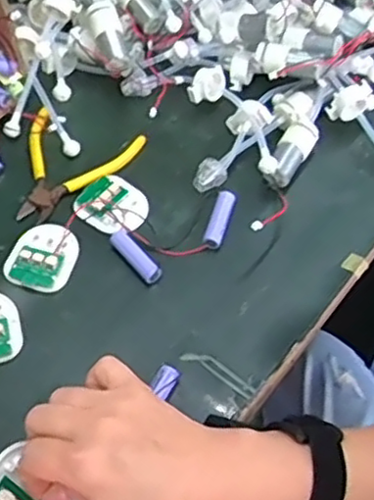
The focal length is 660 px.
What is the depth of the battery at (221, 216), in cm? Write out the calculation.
Opposite edges: (229, 190), (210, 248)
Actual span ~ 4.9 cm
Apparent span = sqrt((229 - 210)**2 + (248 - 190)**2) = 61 px
Distance = focal length * actual span / apparent span = 660 * 4.9 / 61 = 53.0 cm
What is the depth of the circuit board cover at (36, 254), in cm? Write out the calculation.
Opposite edges: (56, 224), (30, 289)
Actual span ~ 5.5 cm
Apparent span = sqrt((56 - 30)**2 + (289 - 224)**2) = 70 px
Distance = focal length * actual span / apparent span = 660 * 5.5 / 70 = 51.9 cm
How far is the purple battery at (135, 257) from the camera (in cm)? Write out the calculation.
Opposite edges: (114, 232), (157, 280)
Actual span ~ 5.1 cm
Apparent span = sqrt((157 - 114)**2 + (280 - 232)**2) = 64 px
Distance = focal length * actual span / apparent span = 660 * 5.1 / 64 = 52.6 cm
